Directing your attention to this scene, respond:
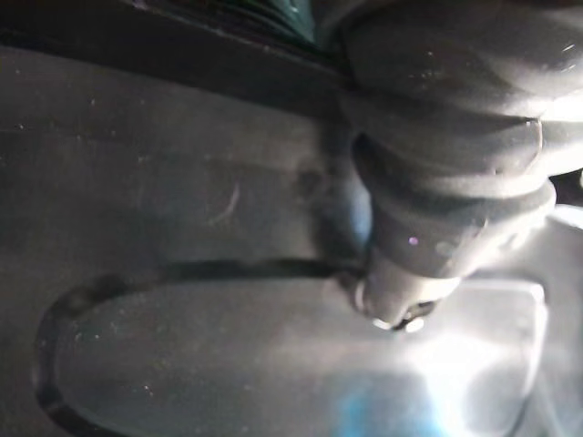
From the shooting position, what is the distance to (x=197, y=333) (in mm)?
120

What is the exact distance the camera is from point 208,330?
12.1cm

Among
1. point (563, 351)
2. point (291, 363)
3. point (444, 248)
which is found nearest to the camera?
point (444, 248)

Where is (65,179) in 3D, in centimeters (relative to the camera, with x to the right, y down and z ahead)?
(-8.3, -1.6, 9.8)

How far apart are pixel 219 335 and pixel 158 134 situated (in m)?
0.09

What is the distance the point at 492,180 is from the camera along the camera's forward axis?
0.07 m

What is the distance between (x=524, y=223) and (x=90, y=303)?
0.15m

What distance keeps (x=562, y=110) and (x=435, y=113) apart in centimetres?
2.9

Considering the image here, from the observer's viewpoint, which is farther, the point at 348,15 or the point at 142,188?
the point at 142,188

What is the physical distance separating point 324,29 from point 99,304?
12.0 cm

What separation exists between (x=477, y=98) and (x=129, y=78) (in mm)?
106

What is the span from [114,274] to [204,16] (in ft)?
0.31

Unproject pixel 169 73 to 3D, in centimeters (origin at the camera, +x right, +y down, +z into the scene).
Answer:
(-4.4, -5.2, 9.3)

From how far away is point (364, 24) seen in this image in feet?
0.21

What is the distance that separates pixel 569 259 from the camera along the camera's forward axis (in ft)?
0.59

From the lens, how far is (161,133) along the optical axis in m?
0.10

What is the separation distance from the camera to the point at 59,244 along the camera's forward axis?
0.10 m

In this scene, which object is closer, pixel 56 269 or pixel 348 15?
pixel 348 15

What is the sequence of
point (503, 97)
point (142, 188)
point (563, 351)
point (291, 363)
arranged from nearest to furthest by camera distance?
point (503, 97) → point (142, 188) → point (291, 363) → point (563, 351)

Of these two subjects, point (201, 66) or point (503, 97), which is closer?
point (503, 97)

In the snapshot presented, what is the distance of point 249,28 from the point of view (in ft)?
0.25

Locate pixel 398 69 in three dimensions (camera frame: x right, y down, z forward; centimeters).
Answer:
(2.4, -3.8, 6.7)

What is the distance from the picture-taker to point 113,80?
0.310ft
